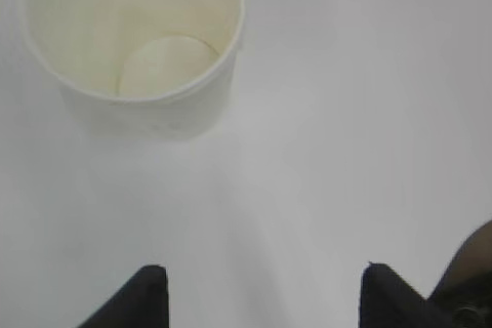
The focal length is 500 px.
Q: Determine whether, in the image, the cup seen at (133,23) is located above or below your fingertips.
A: Above.
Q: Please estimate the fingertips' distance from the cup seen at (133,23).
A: Around 6.1 in.
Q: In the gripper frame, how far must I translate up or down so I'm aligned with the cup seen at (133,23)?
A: Up 2.1 in.
